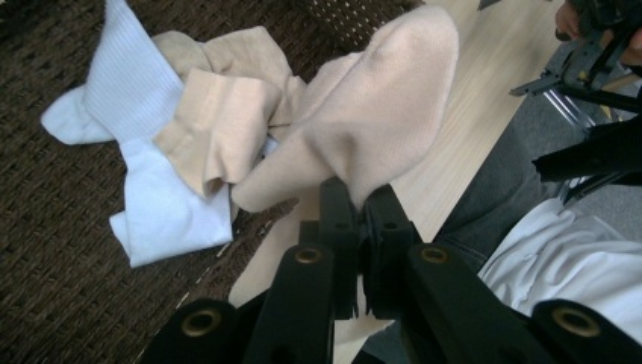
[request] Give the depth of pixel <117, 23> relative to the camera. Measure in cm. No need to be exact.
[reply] 23 cm.
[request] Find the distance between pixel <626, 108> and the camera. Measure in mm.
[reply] 1191 mm.
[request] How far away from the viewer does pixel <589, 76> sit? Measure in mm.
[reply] 298 mm.
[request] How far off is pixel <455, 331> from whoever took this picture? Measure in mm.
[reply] 51 mm.
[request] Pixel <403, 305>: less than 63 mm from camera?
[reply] No.
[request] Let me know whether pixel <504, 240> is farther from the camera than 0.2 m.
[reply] Yes.
